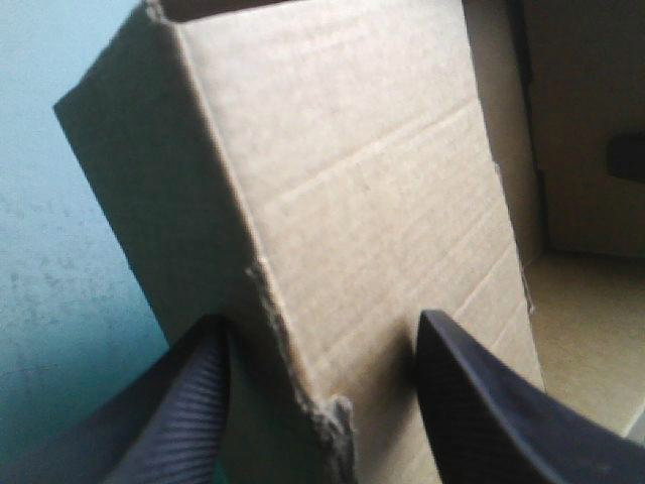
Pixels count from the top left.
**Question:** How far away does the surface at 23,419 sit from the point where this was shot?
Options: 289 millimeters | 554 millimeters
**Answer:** 289 millimeters

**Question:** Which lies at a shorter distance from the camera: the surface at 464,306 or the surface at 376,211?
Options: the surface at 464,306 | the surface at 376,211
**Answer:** the surface at 376,211

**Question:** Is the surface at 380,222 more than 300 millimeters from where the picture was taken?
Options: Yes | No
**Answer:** No

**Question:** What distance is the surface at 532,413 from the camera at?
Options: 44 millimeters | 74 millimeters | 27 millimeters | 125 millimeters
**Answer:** 74 millimeters

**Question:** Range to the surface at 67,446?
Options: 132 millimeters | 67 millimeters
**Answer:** 67 millimeters

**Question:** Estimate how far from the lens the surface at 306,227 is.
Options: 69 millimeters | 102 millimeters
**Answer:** 102 millimeters

